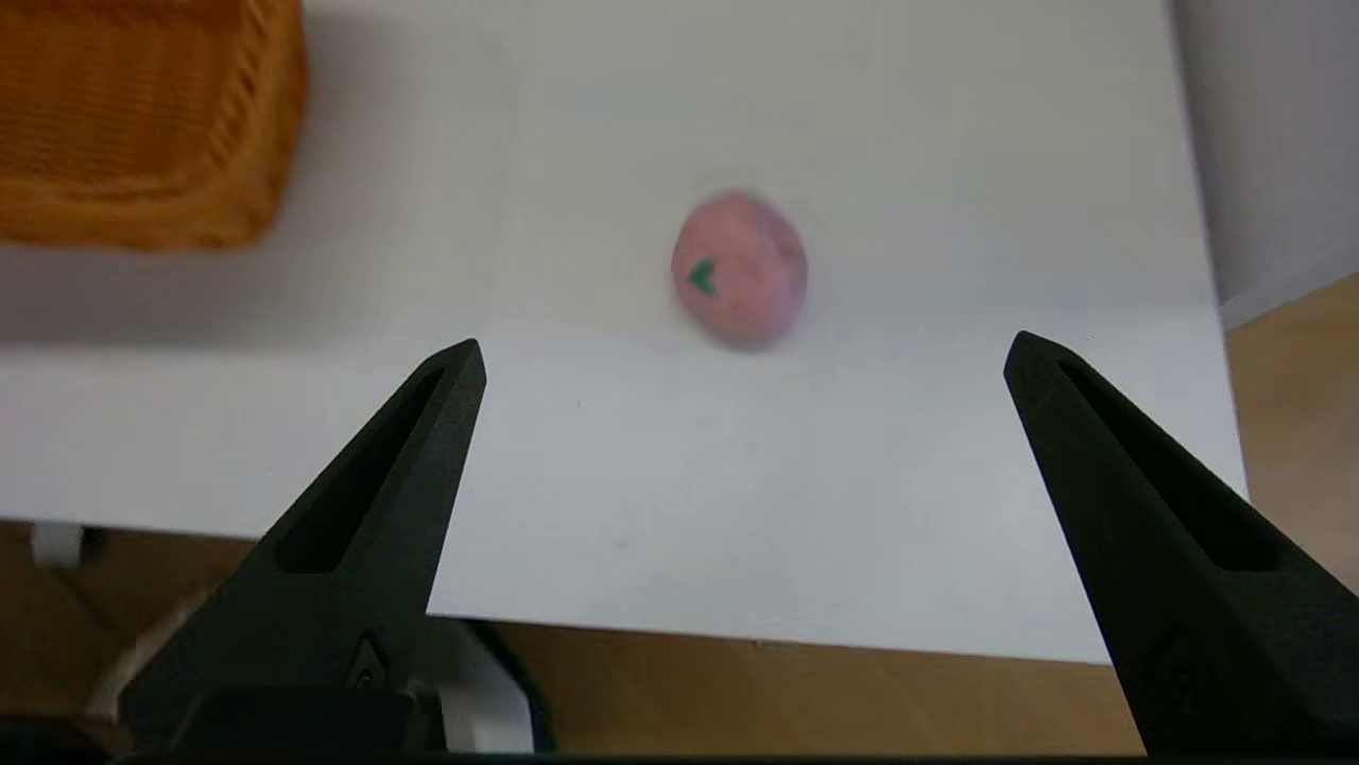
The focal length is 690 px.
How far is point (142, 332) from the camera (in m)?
0.349
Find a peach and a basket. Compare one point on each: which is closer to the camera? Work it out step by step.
Peach: pixel (740, 267), depth ≈ 33.3 cm
Basket: pixel (149, 117), depth ≈ 38.6 cm
Comparison: 33.3 < 38.6
Answer: peach
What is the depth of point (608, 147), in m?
0.402
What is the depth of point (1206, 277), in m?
0.392
